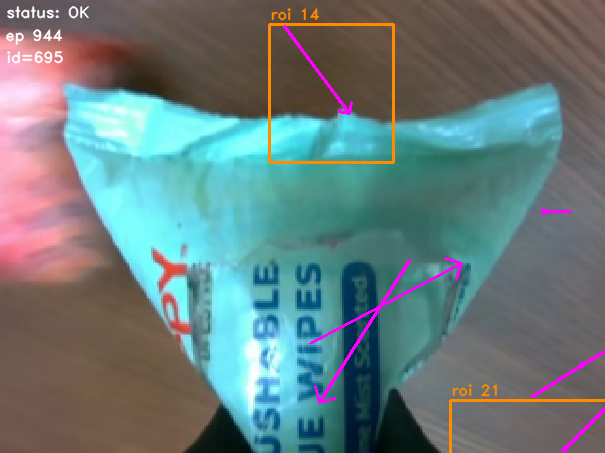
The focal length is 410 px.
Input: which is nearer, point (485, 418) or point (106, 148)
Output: Point (106, 148)
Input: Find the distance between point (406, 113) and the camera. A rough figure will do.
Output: 110 mm
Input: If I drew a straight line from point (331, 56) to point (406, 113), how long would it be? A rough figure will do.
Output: 25 mm
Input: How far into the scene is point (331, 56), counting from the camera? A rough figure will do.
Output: 102 mm
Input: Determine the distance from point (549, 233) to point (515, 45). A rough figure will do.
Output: 63 mm
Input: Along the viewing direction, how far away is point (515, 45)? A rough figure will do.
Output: 103 mm
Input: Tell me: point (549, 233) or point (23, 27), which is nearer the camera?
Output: Point (23, 27)
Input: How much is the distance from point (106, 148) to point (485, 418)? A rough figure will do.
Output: 180 mm
